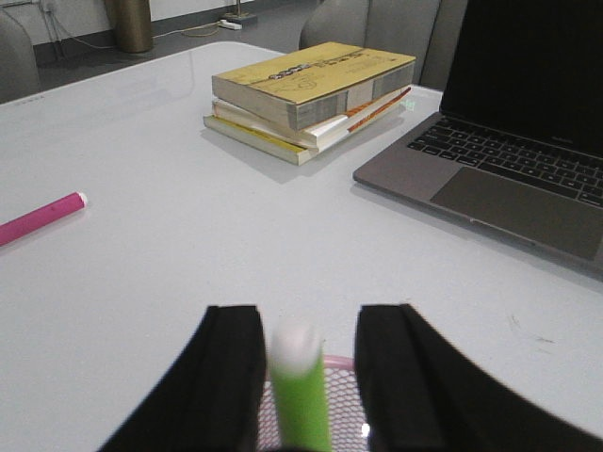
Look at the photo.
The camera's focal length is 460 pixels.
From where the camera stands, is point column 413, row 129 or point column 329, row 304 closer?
point column 329, row 304
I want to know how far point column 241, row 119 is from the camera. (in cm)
53.7 cm
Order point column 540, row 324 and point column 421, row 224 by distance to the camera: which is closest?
point column 540, row 324
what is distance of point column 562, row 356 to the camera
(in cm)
30.0 cm
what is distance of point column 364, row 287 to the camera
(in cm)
34.8 cm
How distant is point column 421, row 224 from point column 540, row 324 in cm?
12.8 cm
